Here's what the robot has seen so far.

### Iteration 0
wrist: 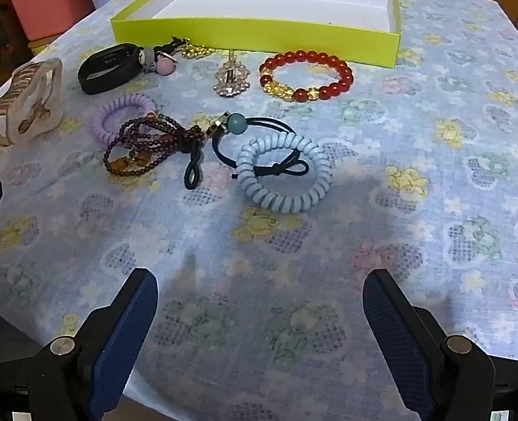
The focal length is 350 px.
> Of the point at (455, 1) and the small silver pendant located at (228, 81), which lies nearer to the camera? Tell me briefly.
The small silver pendant located at (228, 81), it seems.
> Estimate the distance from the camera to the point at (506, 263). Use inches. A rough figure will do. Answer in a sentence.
It's 6 inches away.

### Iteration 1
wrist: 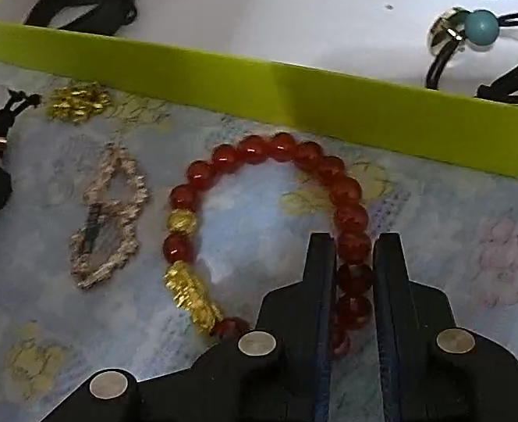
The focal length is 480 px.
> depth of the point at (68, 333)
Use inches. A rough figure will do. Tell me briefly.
Roughly 6 inches.
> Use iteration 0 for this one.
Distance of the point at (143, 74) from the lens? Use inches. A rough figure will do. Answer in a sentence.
It's about 11 inches away.
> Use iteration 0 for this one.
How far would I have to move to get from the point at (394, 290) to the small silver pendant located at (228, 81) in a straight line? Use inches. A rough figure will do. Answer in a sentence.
It comes to 8 inches.
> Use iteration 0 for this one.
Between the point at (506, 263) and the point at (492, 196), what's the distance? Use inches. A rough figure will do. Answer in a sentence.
My estimate is 2 inches.
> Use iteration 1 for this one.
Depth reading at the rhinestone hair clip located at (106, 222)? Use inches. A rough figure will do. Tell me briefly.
Looks like 6 inches.
